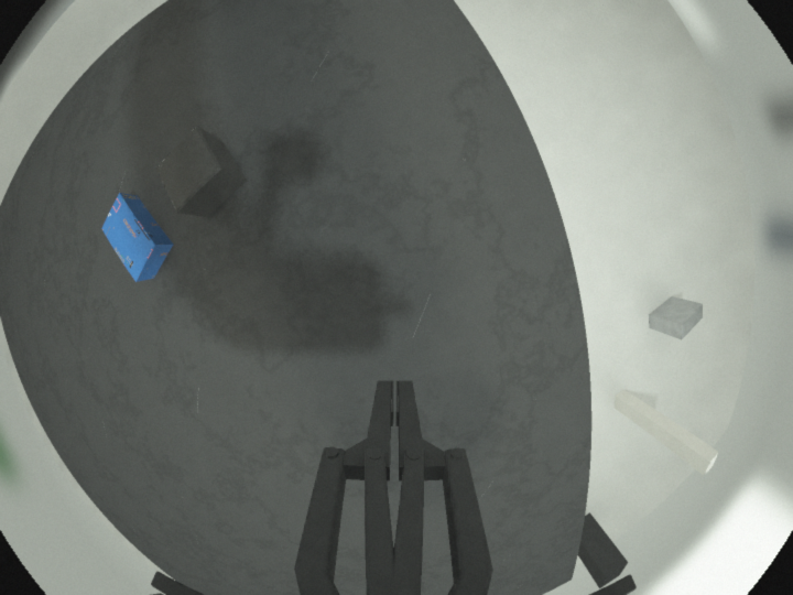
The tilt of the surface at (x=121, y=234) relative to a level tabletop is 0°.
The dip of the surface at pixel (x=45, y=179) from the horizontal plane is 0°.
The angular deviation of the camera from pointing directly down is 11°.
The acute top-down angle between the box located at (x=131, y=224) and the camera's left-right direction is 45°.
